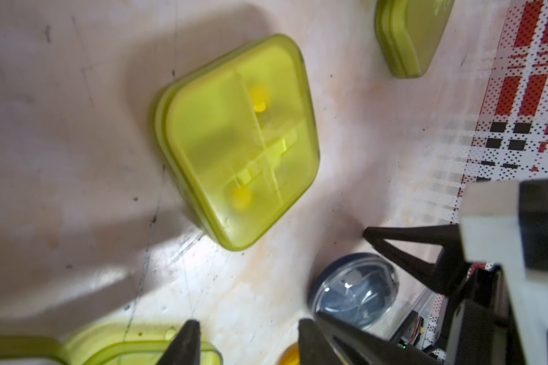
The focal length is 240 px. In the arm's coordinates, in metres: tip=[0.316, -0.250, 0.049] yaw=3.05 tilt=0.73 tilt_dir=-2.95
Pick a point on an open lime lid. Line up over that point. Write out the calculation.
Open lime lid: at (137, 364)
Going straight down, the gripper lands at: (198, 285)
Gap right in the picture ≈ -0.032 m
Gap up in the picture ≈ -0.021 m
Picture right, in the arm's axes = (cos(yaw), sin(yaw)) = (cos(3.05), sin(3.05)) = (-0.996, 0.091)
Picture up, in the arm's axes = (-sin(yaw), cos(yaw)) = (-0.091, -0.996)
Move = gap right × picture right + gap up × picture up = -0.032 × (-0.996, 0.091) + (-0.021) × (-0.091, -0.996) = (0.034, 0.018) m
Goal = tip + move = (0.316, -0.250) + (0.034, 0.018) = (0.350, -0.232) m
Length of the move = √(0.034² + 0.018²) = 0.038 m
Lined up already (within 0.02 m)? 0.038 ≥ 0.02, so no
